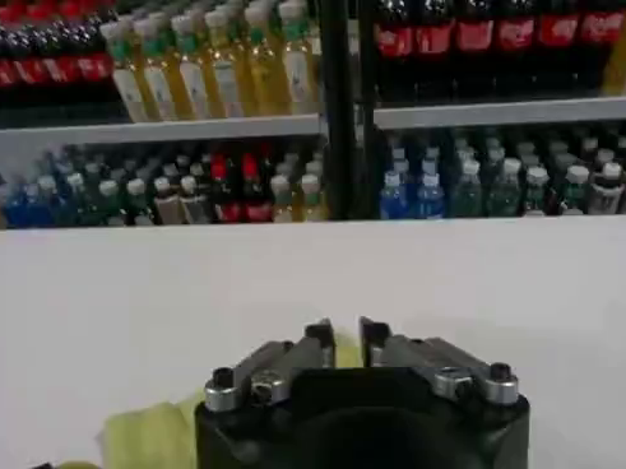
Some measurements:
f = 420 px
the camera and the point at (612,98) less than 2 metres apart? Yes
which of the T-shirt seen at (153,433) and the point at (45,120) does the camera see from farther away The point at (45,120)
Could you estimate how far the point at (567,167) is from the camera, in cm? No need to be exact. 86 centimetres
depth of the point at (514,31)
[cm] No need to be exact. 73 centimetres
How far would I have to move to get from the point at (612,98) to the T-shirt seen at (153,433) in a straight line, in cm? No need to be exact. 88 centimetres
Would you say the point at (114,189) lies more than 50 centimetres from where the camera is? Yes
